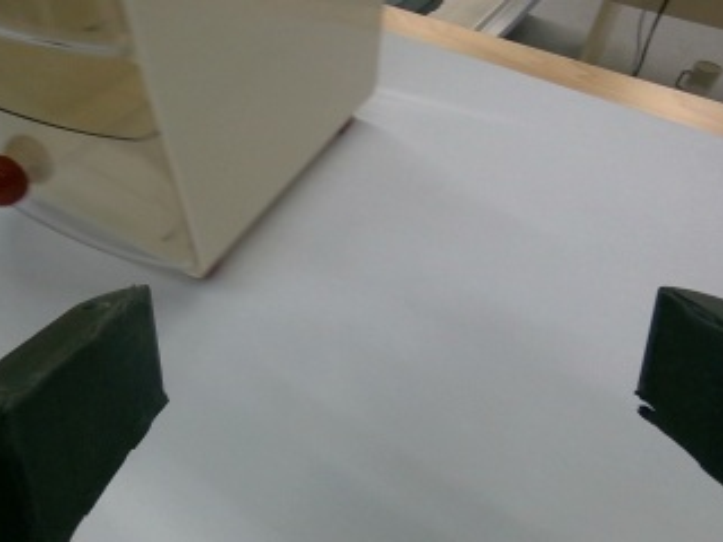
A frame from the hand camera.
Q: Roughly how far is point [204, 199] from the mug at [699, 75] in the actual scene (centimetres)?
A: About 182.7 cm.
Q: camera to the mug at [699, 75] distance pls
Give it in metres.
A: Approximately 1.519 m.
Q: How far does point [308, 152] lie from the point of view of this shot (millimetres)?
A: About 247 mm.
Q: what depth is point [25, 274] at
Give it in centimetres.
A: The depth is 21.1 cm.
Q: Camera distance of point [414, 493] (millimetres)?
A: Maybe 159 mm.
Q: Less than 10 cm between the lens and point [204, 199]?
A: Nope
